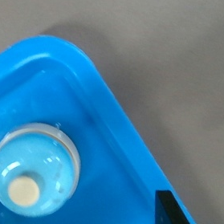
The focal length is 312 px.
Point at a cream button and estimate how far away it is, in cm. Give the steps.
Position in the image: (23, 192)
Opposite edges: (8, 191), (38, 191)
Size in the image = 38 - 8 = 30 px
Actual size ≈ 1.9 cm
Depth = focal length × actual size / size in the image = 312 × 1.9 / 30 = 19.8 cm
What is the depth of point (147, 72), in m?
0.223
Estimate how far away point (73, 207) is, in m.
0.243
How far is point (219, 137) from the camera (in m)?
0.226
